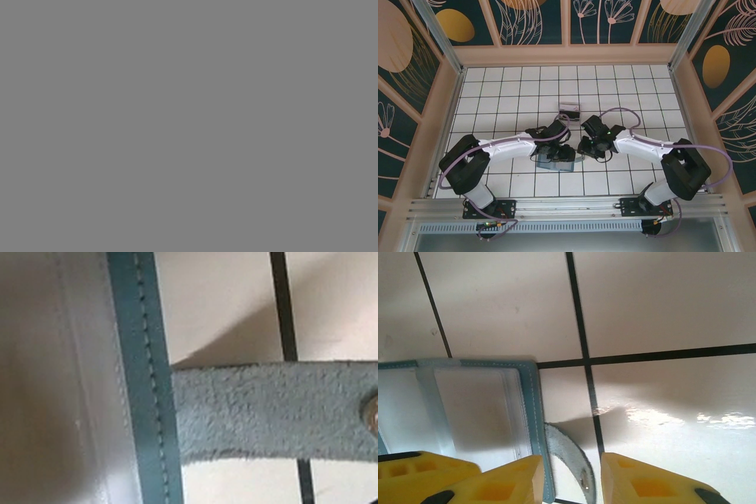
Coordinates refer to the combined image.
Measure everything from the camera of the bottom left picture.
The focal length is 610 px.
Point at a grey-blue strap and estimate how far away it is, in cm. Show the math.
Location: (289, 412)
Edges: (310, 361), (310, 458)
Span in the image = 458 - 361 = 97 px
Real span ≈ 2.0 cm
Depth = focal length × real span / span in the image = 610 × 2.0 / 97 = 12.6 cm
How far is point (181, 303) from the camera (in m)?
0.122
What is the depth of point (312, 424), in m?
0.119
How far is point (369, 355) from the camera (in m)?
0.152
